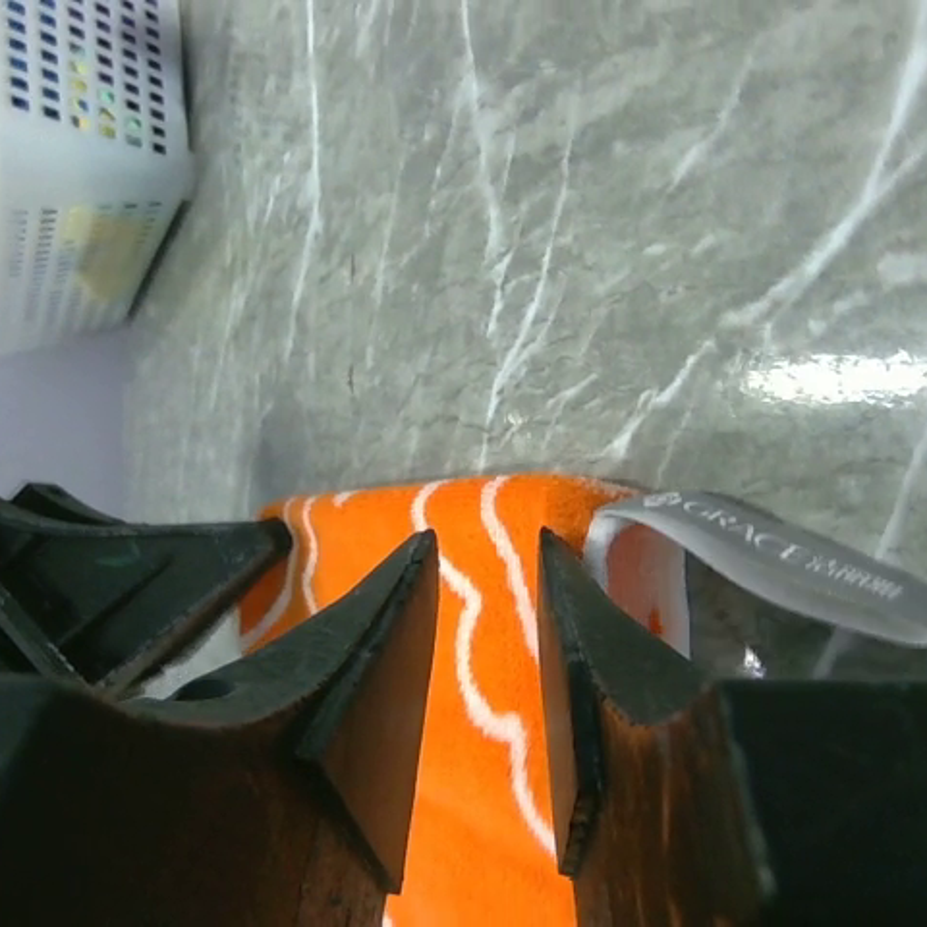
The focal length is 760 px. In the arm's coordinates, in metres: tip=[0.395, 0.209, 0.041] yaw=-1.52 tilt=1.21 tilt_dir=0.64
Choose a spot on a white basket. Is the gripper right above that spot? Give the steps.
White basket: pixel (82, 114)
Where the gripper would land: (604, 545)
Error right in the picture ~ -0.318 m
Error up in the picture ~ 0.201 m
Picture right, in the arm's axes = (cos(yaw), sin(yaw)) = (cos(-1.52), sin(-1.52)) = (0.051, -0.999)
Picture up, in the arm's axes = (-sin(yaw), cos(yaw)) = (0.999, 0.051)
Move = error right * picture right + error up * picture up = -0.318 * (0.051, -0.999) + 0.201 * (0.999, 0.051) = (0.185, 0.328) m
Target = tip + move = (0.395, 0.209) + (0.185, 0.328) = (0.580, 0.537) m
Length of the move = sqrt(0.185**2 + 0.328**2) = 0.377 m
Lined up (within 0.02 m)? 0.377 >= 0.02, so no
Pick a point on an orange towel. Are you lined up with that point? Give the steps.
Orange towel: pixel (481, 854)
Where the gripper would land: (604, 545)
Error right in the picture ~ -0.036 m
Error up in the picture ~ -0.080 m
Picture right, in the arm's axes = (cos(yaw), sin(yaw)) = (cos(-1.52), sin(-1.52)) = (0.051, -0.999)
Picture up, in the arm's axes = (-sin(yaw), cos(yaw)) = (0.999, 0.051)
Move = error right * picture right + error up * picture up = -0.036 * (0.051, -0.999) + (-0.080) * (0.999, 0.051) = (-0.082, 0.032) m
Target = tip + move = (0.395, 0.209) + (-0.082, 0.032) = (0.313, 0.241) m
Length of the move = sqrt((-0.082)**2 + 0.032**2) = 0.088 m
Lined up (within 0.02 m)? 0.088 >= 0.02, so no
